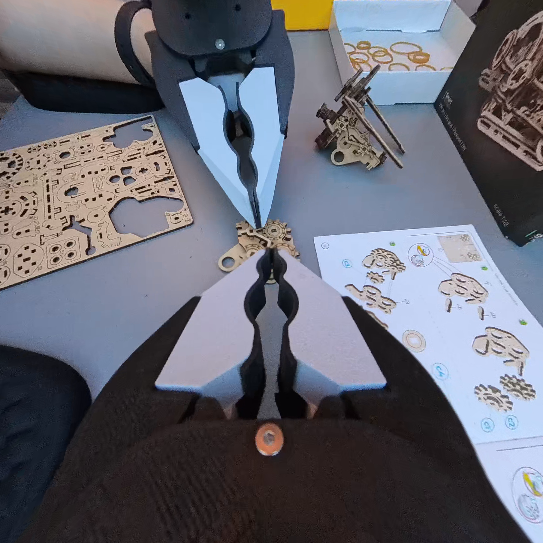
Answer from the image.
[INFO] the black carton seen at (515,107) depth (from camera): 18.9 cm
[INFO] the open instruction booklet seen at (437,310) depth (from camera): 17.5 cm
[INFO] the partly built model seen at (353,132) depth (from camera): 21.9 cm
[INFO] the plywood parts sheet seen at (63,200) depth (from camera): 22.2 cm
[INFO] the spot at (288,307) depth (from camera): 10.2 cm
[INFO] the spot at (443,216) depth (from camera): 21.5 cm
